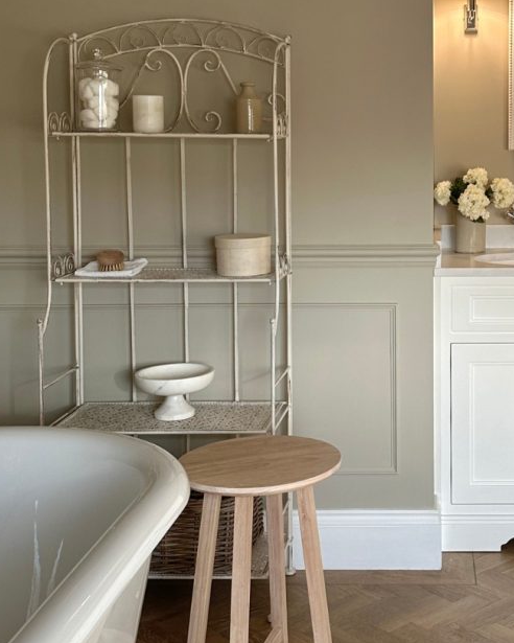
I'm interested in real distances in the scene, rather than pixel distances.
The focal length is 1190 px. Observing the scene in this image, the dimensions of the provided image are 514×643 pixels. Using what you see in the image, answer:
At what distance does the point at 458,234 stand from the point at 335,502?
109 centimetres

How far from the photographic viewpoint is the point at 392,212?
140 inches

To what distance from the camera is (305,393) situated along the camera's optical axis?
143 inches

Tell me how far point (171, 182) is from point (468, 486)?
1324mm

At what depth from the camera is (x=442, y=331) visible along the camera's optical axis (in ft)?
12.1

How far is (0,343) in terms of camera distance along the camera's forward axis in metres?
3.65

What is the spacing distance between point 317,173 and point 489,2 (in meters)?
1.12

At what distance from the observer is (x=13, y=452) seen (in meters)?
2.57

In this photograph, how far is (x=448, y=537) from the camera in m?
3.77

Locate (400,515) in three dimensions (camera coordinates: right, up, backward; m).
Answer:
(0.44, -0.60, -3.64)

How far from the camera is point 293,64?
11.5 ft

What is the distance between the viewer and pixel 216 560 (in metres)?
3.32

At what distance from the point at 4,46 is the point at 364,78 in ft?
3.46

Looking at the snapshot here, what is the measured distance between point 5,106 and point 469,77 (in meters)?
1.65

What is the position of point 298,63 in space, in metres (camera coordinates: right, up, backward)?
(0.12, 0.75, -3.51)

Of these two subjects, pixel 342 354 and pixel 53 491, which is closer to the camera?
pixel 53 491

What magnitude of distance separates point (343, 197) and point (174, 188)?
0.50 metres

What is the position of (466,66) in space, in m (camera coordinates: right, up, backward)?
(0.74, 0.90, -4.22)

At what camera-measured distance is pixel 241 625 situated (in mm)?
2546

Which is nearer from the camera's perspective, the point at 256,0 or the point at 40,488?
the point at 40,488
